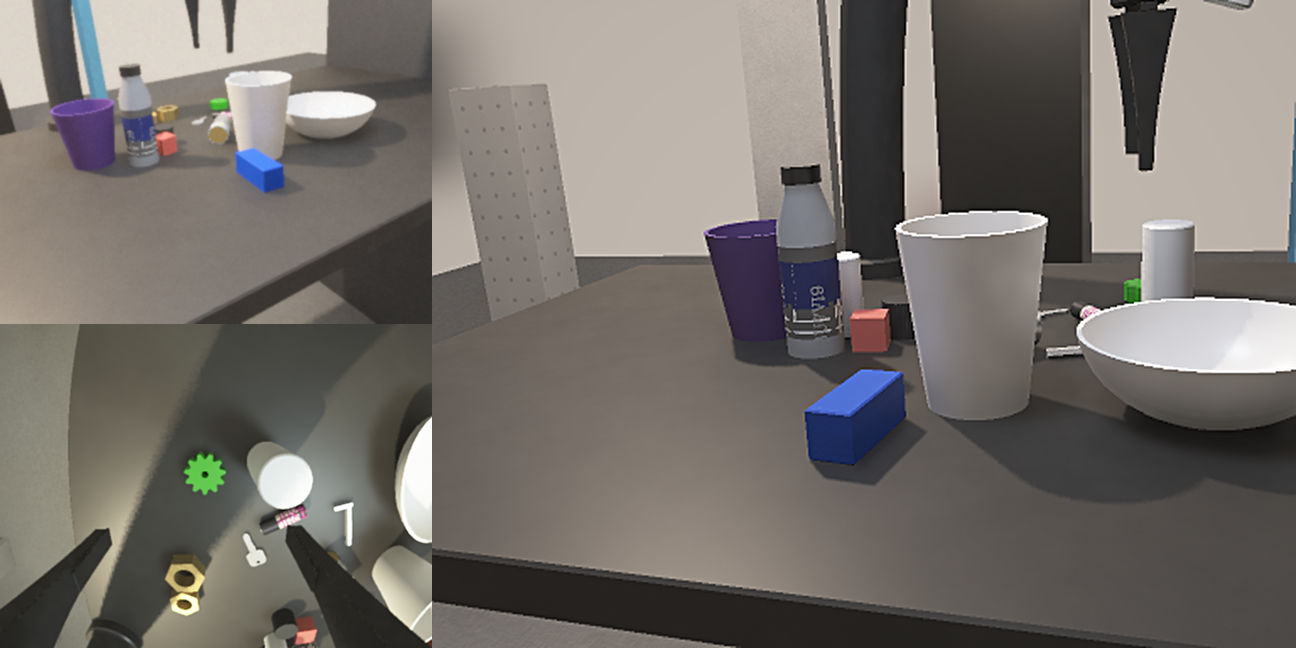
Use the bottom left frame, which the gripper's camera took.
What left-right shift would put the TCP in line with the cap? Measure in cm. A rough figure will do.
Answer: right: 10 cm
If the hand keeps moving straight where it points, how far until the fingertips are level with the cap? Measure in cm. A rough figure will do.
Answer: 9 cm
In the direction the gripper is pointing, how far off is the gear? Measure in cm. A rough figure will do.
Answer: 10 cm
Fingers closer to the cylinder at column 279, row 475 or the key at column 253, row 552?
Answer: the cylinder
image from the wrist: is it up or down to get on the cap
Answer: down
